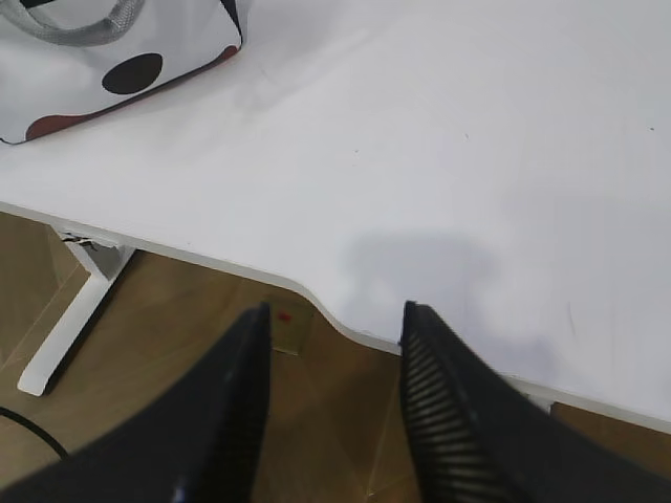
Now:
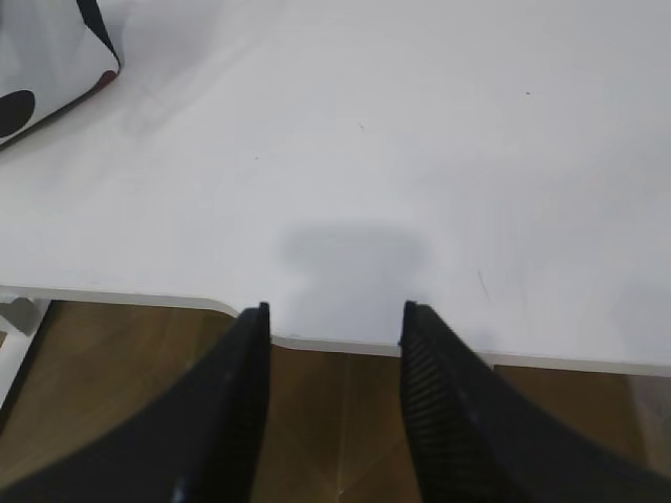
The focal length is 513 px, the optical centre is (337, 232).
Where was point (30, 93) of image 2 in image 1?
[160, 57]
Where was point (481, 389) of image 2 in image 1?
on the gripper
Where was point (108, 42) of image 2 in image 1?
[235, 18]
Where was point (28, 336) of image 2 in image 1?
[109, 281]
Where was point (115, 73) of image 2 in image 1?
[237, 49]
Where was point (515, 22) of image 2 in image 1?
[650, 52]
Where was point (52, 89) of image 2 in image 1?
[179, 55]
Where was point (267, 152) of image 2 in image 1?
[368, 147]
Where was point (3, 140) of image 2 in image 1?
[127, 97]
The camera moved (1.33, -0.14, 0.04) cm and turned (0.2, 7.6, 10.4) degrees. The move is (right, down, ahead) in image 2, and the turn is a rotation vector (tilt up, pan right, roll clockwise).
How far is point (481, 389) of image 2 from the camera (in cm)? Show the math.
Same point in image 1: it moves with the camera, so can't triangulate
Depth by eye ≈ 8.2 cm
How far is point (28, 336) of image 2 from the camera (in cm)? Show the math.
Same point in image 1: (109, 281)
Lens distortion: small
Without the rotation = (109, 281) rotated by (-0.2, -7.6, -10.4) degrees = (36, 336)
Shift in x = 36 − 28 = 8 px, too small to triangulate
Depth by eye ≈ 121.4 cm
